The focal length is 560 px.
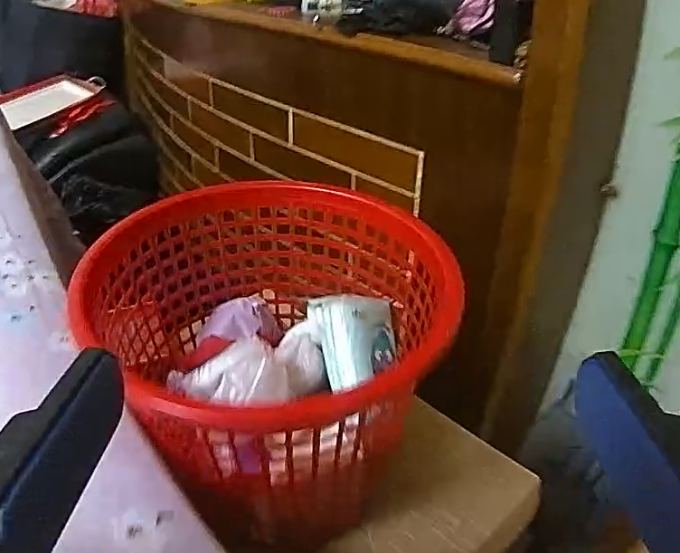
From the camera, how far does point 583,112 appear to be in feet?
1.491

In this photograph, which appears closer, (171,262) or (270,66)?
(171,262)

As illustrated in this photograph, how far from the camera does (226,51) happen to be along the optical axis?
74.7 centimetres

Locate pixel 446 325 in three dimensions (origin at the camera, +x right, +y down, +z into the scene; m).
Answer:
(0.050, 0.024, 0.261)

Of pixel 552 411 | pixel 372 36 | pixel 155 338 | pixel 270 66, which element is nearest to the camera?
pixel 155 338

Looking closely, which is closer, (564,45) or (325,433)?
(325,433)

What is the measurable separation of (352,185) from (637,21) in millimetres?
384

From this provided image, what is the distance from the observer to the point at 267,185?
373mm

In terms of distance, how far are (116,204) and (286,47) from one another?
1.979 feet

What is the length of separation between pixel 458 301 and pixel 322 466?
0.108 meters

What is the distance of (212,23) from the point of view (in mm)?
748

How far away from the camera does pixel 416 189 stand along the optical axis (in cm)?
60.8

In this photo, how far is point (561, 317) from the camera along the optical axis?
659 mm

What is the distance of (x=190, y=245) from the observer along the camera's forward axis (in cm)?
36.5

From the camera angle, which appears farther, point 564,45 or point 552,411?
point 552,411

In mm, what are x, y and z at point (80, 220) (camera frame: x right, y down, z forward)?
(-528, -100, 1038)

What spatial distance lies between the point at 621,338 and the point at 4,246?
662 mm

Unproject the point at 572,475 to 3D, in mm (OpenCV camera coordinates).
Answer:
(351, 316, 765)

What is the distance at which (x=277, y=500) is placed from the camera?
0.284 meters

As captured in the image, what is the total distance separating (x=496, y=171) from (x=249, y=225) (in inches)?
10.55

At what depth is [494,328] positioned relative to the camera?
1.980 ft

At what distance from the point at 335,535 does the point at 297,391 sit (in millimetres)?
119

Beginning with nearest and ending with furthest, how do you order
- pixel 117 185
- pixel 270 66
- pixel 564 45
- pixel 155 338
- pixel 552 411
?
1. pixel 155 338
2. pixel 564 45
3. pixel 270 66
4. pixel 552 411
5. pixel 117 185
